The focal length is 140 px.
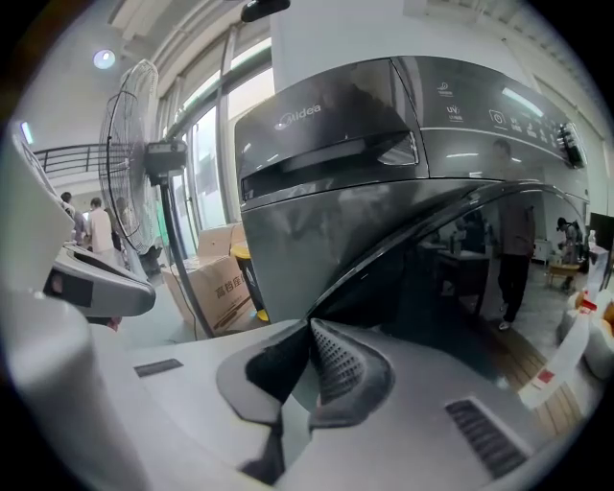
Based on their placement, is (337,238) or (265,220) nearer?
(337,238)

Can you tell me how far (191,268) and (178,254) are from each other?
0.379 m

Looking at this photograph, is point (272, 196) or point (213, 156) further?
point (213, 156)

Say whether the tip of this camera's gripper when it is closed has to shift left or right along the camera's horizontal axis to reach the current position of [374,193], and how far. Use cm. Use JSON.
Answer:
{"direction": "right", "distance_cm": 5.8}

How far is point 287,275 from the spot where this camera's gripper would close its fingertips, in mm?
71

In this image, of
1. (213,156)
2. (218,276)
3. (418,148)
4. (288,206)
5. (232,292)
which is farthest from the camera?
(213,156)

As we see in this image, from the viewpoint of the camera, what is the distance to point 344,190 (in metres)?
0.117

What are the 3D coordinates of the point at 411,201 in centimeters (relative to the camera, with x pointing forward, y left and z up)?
(9.9, -7.8, 3.5)

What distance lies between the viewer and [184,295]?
78.8 cm

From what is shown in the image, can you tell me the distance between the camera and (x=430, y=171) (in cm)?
8.5

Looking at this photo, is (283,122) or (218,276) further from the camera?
(218,276)

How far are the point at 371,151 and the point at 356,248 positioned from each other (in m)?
0.084

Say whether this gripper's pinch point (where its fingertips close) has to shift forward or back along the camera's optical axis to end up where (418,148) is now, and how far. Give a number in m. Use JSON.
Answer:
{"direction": "back", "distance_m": 0.023}

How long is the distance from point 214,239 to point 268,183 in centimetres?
125.1

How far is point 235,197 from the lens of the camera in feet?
4.917

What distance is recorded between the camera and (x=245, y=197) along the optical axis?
0.555ft

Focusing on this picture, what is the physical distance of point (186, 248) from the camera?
2153mm

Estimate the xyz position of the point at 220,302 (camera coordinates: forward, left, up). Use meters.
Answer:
(0.927, 0.680, -0.416)

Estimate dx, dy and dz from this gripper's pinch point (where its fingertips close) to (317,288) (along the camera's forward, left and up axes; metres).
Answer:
(0.052, -0.012, 0.006)

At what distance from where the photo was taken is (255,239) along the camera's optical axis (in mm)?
178

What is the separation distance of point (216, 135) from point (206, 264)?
5.156ft

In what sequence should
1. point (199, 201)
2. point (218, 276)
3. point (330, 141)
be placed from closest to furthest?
1. point (330, 141)
2. point (218, 276)
3. point (199, 201)

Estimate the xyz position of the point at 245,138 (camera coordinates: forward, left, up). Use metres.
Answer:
(0.149, 0.085, 0.137)

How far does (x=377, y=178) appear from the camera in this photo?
0.342 ft

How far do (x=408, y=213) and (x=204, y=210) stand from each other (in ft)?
7.645

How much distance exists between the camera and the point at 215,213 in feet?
5.507

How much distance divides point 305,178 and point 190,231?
2.640 meters
